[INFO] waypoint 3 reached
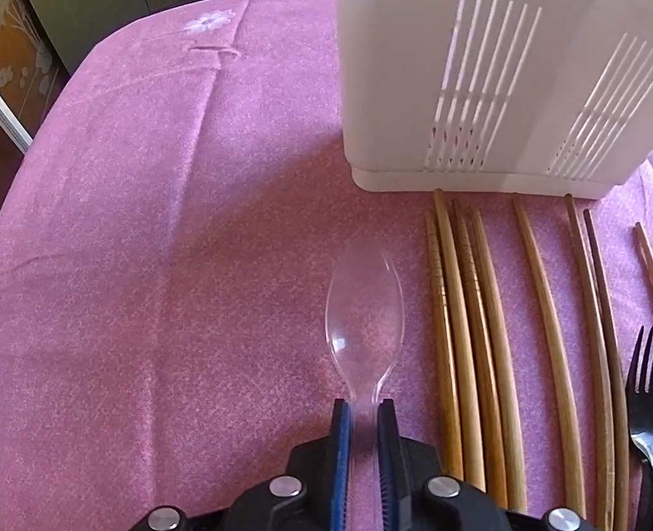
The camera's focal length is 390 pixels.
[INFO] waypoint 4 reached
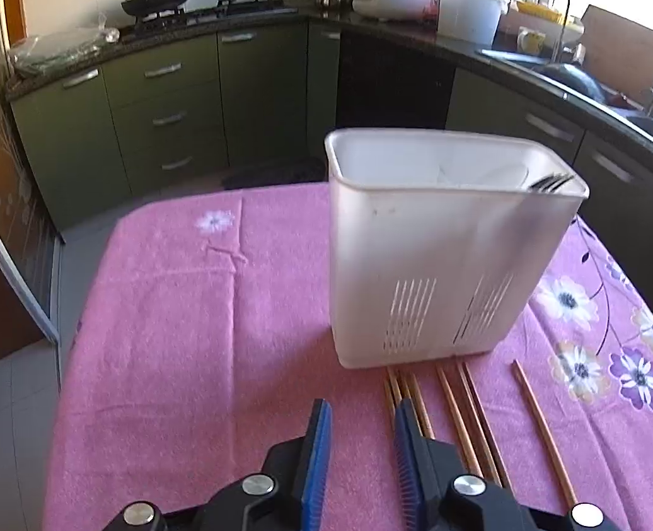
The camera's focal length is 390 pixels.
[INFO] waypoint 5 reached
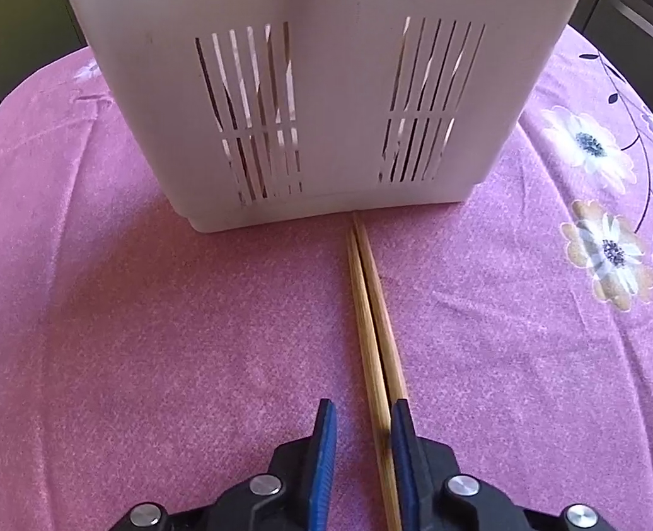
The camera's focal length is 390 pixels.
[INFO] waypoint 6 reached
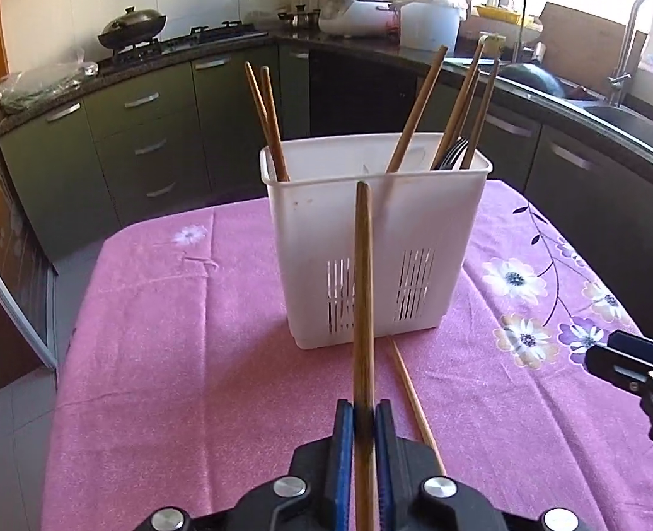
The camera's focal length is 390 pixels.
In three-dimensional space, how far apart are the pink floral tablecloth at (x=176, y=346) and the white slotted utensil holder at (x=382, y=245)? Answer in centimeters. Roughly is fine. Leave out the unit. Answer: 20
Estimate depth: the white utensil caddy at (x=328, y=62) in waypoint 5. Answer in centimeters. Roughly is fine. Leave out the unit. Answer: 10
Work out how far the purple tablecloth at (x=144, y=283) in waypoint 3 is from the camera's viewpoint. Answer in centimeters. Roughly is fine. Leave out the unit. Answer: 15
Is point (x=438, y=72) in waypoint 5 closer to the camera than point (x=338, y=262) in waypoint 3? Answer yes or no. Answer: Yes
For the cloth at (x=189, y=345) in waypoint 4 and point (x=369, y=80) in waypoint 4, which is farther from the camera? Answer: point (x=369, y=80) in waypoint 4
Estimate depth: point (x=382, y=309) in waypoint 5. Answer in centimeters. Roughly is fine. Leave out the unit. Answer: 14
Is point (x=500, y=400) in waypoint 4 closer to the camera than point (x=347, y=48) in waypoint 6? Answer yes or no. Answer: Yes
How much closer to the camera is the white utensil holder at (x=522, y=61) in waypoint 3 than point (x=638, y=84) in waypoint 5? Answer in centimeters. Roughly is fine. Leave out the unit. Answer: 34
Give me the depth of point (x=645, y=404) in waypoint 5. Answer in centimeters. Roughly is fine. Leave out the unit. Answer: 12
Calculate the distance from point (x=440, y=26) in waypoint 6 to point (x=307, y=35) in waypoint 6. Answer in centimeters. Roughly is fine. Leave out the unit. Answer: 60
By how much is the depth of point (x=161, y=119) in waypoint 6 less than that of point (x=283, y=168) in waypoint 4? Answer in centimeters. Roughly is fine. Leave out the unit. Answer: 40
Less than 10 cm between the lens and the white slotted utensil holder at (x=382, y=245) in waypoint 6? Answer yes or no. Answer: No
